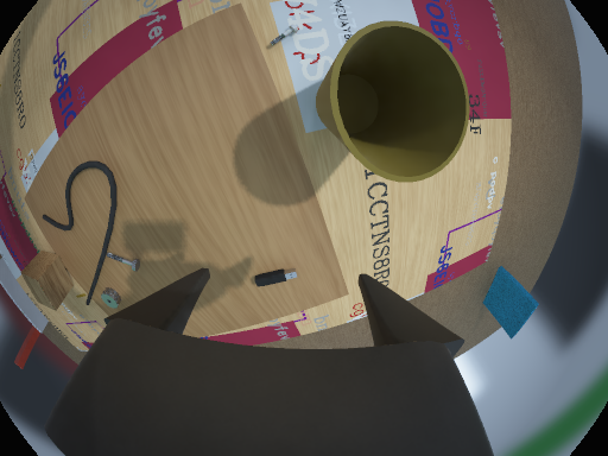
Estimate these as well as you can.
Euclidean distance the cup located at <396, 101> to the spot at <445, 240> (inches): 8.0
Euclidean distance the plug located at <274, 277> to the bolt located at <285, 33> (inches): 8.7
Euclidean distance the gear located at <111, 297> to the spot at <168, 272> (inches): 4.5
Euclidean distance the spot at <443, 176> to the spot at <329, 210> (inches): 5.4
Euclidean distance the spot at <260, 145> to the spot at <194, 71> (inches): 3.3
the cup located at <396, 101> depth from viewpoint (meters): 0.135
